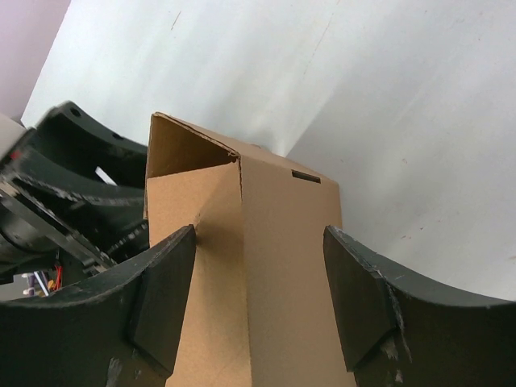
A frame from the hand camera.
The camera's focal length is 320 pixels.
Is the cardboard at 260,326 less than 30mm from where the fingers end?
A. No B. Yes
A. No
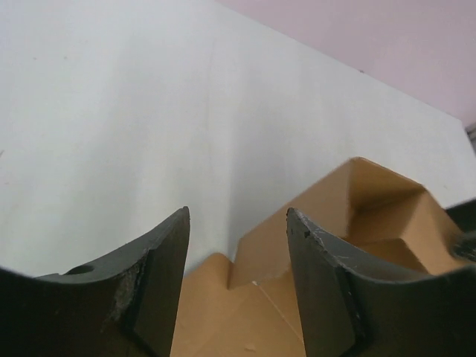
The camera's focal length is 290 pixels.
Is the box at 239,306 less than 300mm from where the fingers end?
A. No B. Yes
B. Yes
